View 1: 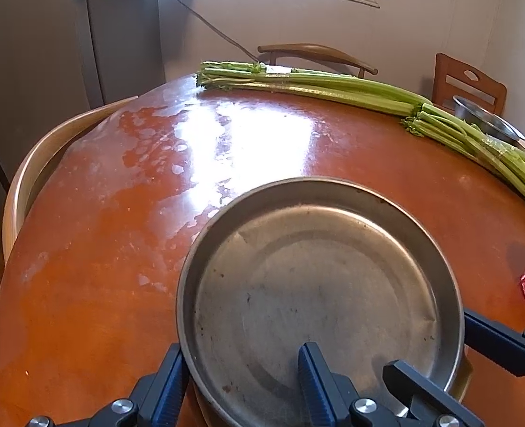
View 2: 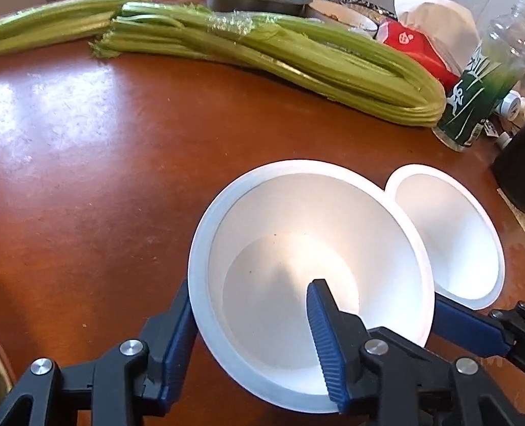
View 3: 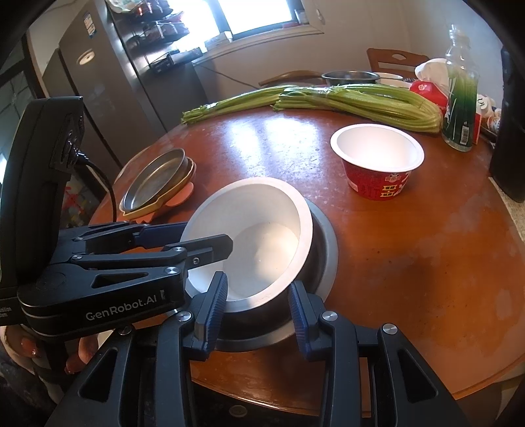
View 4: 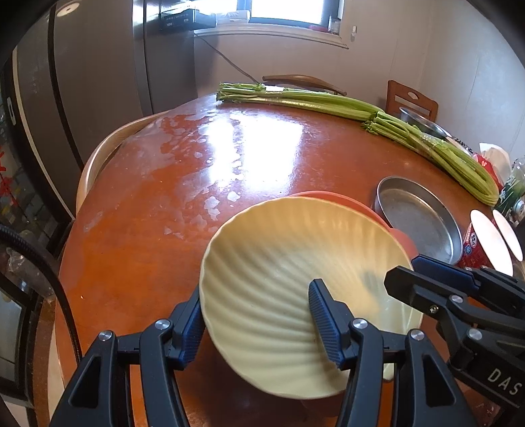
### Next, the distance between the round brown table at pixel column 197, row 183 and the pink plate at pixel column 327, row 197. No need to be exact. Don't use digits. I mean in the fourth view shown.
Five inches

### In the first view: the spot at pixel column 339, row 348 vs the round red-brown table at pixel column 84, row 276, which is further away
The round red-brown table at pixel column 84, row 276

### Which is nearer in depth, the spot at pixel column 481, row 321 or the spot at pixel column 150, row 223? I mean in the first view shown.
The spot at pixel column 481, row 321

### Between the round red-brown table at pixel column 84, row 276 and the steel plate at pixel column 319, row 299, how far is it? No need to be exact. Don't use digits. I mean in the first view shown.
Six inches

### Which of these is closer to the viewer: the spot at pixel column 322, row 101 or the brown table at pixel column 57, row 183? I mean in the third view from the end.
The brown table at pixel column 57, row 183

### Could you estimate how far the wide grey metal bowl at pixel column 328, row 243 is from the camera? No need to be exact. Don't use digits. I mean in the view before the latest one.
Five inches

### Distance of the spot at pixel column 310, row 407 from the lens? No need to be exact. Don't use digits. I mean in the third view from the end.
Four inches

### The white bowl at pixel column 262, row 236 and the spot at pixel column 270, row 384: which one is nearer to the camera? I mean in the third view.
The spot at pixel column 270, row 384

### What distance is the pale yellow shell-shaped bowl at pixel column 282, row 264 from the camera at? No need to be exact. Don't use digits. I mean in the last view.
Five inches

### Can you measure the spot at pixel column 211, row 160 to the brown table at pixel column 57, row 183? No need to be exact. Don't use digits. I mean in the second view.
Five inches

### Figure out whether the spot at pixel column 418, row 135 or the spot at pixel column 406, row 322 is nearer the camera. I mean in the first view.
The spot at pixel column 406, row 322

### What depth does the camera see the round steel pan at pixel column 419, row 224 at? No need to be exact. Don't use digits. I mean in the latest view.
Eight inches

